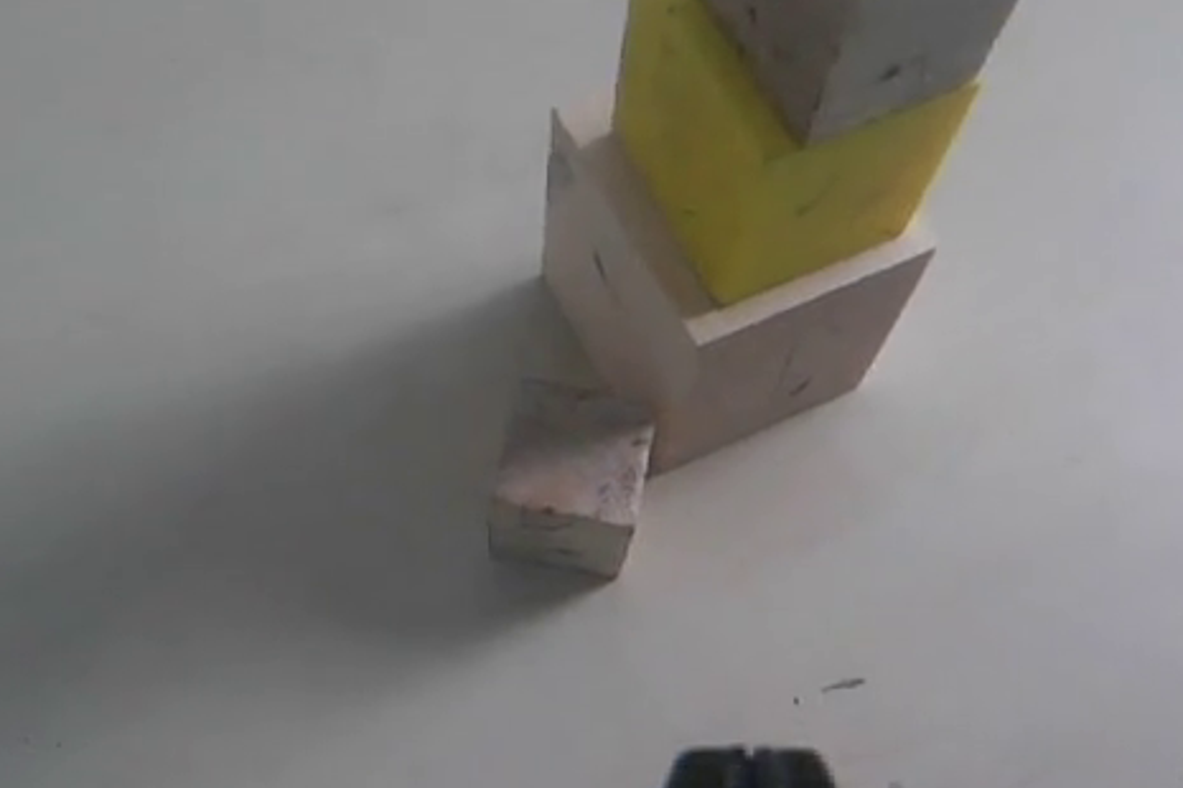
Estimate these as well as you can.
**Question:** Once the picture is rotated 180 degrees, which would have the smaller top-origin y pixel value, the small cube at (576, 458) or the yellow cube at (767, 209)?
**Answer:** The small cube.

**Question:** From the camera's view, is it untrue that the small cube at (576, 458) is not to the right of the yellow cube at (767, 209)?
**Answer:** No.

